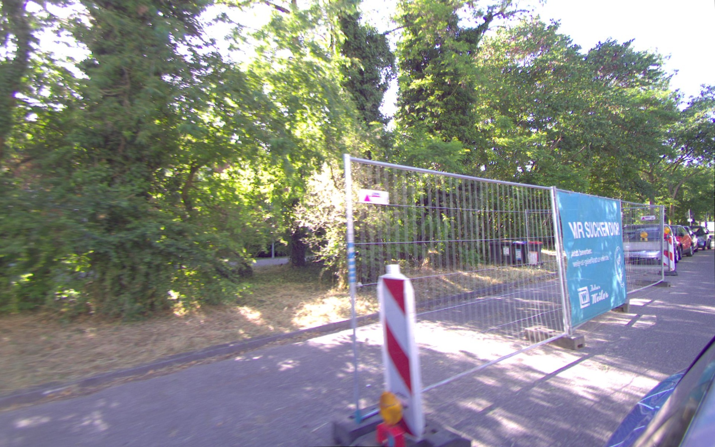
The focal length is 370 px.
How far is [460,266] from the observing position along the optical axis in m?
12.0

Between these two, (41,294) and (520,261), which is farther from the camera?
(520,261)

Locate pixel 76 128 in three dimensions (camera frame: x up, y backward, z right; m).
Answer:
(1.37, -5.80, -4.34)

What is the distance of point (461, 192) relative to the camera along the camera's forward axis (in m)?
11.9

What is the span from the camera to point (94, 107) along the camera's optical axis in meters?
5.07

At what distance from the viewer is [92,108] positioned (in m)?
6.06

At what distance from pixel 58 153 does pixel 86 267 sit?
1757mm

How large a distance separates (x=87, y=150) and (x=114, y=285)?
6.98 ft

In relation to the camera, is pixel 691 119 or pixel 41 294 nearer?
pixel 41 294

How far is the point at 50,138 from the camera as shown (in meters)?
6.88

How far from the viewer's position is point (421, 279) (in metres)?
9.45

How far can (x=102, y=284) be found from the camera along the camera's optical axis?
579cm

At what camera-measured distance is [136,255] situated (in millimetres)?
5300

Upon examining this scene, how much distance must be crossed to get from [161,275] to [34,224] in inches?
92.5

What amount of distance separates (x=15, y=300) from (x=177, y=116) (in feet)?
11.9

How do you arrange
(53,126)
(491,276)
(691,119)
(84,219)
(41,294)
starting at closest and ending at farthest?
(84,219) < (41,294) < (53,126) < (491,276) < (691,119)

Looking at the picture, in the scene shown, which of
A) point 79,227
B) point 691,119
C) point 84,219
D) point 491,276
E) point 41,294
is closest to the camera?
point 79,227

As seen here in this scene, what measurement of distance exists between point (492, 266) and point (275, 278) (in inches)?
274

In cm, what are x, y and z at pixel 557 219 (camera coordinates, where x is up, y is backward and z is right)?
(0, -474, 262)

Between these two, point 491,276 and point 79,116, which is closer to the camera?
point 79,116

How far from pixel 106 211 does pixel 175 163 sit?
4.73ft

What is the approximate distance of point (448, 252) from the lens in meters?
12.4

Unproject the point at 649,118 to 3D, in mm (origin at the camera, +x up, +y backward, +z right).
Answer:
(5436, -20695, 16621)
